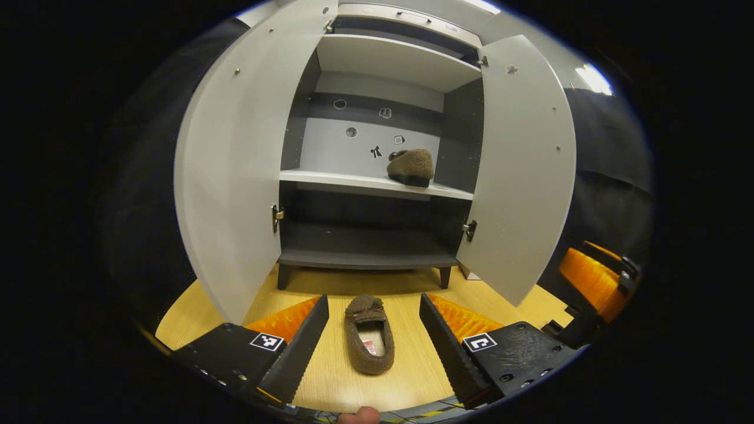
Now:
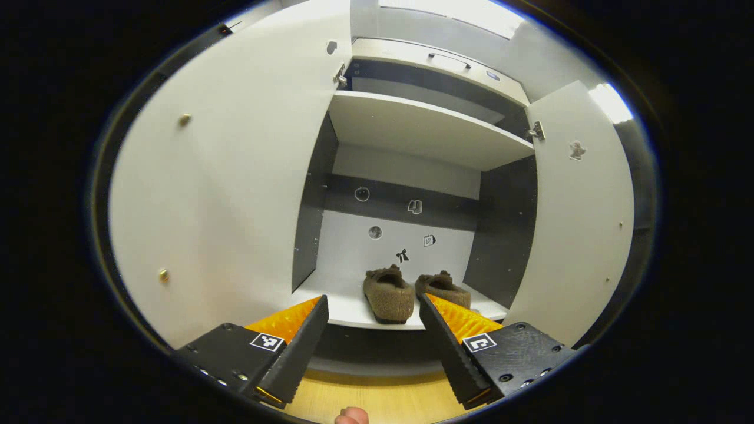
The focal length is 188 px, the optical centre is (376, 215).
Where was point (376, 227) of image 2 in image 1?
[352, 128]
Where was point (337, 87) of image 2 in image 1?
[325, 32]
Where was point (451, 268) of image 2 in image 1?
hidden
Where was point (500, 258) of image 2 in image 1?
[457, 150]
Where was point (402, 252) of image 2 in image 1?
[375, 148]
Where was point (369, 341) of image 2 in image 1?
[348, 229]
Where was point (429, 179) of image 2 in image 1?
[396, 95]
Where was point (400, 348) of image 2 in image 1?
[377, 235]
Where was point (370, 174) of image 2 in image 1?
[348, 90]
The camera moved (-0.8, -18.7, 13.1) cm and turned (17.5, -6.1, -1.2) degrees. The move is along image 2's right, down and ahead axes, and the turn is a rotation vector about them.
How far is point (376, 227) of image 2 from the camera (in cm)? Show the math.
Same point in image 1: (352, 128)
Lens distortion: too large to triangulate
Depth ≈ 53.3 cm
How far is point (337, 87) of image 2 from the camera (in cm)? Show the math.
Same point in image 1: (325, 32)
Lens distortion: too large to triangulate
Depth ≈ 27.2 cm
